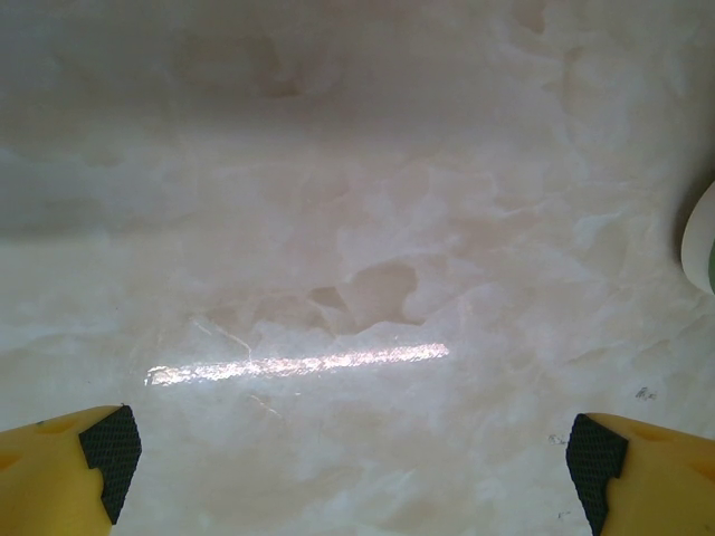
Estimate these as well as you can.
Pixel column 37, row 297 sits 13 cm from the camera.
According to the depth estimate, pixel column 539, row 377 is 20 cm from the camera.
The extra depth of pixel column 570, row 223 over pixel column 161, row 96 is 5 cm.
